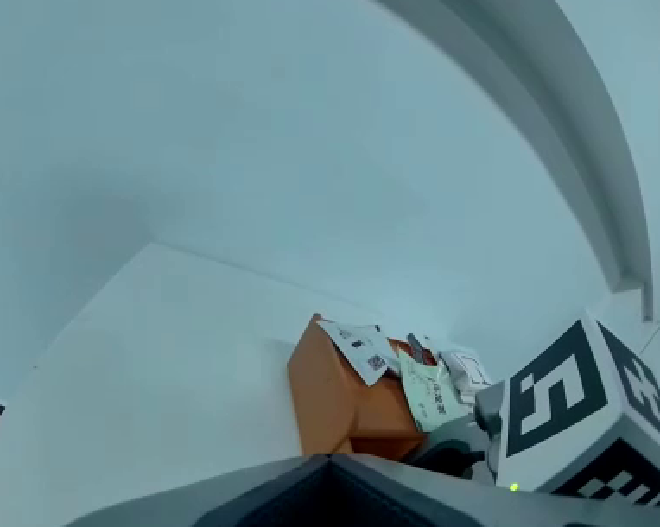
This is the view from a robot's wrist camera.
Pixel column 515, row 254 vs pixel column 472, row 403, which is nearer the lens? That would be pixel column 472, row 403.
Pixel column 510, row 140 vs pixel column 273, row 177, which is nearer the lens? That would be pixel column 273, row 177.
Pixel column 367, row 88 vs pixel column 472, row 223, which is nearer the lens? That would be pixel column 367, row 88.
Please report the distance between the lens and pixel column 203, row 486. 56 millimetres.
